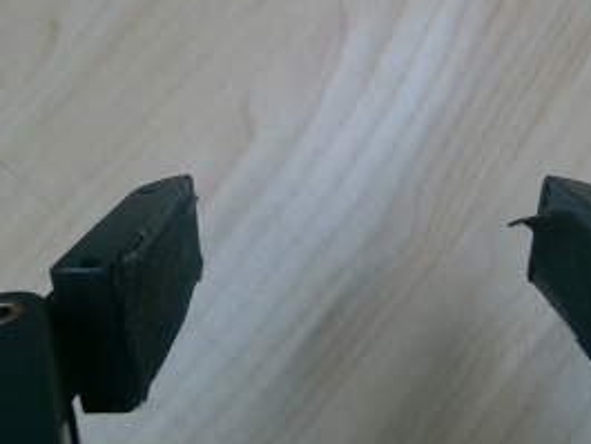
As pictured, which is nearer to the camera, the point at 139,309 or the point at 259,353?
the point at 139,309

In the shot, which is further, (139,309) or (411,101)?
(411,101)

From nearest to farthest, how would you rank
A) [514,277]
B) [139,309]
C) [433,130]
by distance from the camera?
[139,309]
[514,277]
[433,130]

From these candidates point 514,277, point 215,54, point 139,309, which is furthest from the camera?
point 215,54

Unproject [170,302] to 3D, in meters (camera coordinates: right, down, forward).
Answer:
(-0.023, 0.015, 0.090)

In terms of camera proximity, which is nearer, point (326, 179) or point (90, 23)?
point (326, 179)

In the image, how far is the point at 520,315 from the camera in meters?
0.125

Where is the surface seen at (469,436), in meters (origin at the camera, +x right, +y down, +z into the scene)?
(0.043, 0.053, 0.118)

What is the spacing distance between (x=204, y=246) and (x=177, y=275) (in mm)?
60

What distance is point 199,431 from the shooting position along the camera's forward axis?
13.4 cm

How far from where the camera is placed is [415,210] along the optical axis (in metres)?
0.142

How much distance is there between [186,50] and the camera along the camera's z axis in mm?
184

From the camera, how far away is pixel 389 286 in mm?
136

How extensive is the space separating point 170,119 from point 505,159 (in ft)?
0.371

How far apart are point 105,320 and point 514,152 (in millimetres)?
121

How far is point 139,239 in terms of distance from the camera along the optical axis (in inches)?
3.14

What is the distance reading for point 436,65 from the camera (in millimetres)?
158

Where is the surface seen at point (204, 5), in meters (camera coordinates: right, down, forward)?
(-0.035, -0.084, 0.190)

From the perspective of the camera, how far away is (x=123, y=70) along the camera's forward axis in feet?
0.612

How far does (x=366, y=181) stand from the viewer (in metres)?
0.149

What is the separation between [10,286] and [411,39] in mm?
157

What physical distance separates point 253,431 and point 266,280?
0.136 ft
